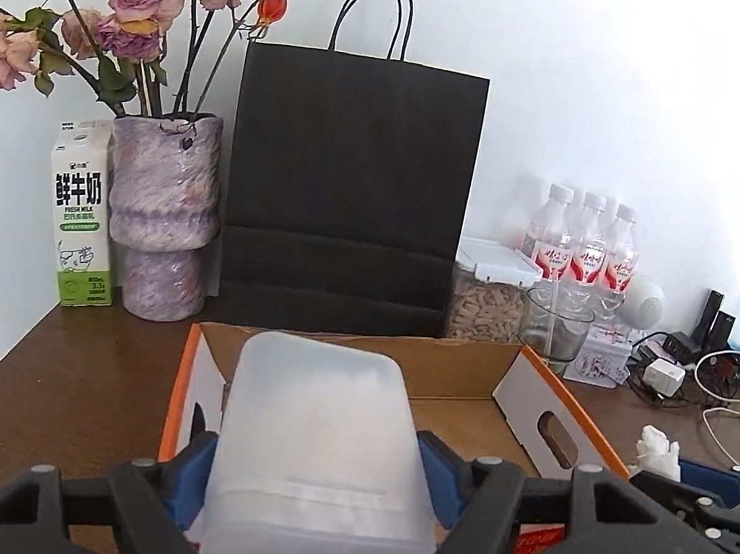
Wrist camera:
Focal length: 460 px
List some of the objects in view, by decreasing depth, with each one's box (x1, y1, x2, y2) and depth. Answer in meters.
- white round device: [617, 275, 664, 330], 0.570 m
- clear plastic bottle: [596, 205, 638, 321], 0.559 m
- clear plastic bottle: [566, 193, 607, 309], 0.558 m
- clear plastic bottle: [522, 184, 574, 285], 0.550 m
- white power adapter: [642, 358, 685, 397], 0.533 m
- marbled vase: [122, 249, 205, 322], 0.530 m
- clear glass cup: [519, 286, 596, 376], 0.507 m
- cardboard box: [159, 323, 628, 478], 0.480 m
- milk carton: [52, 121, 113, 306], 0.466 m
- marbled vase: [110, 116, 222, 252], 0.461 m
- dried rose: [61, 9, 104, 60], 0.390 m
- dried rose: [97, 14, 161, 62], 0.312 m
- white tissue: [637, 425, 681, 482], 0.181 m

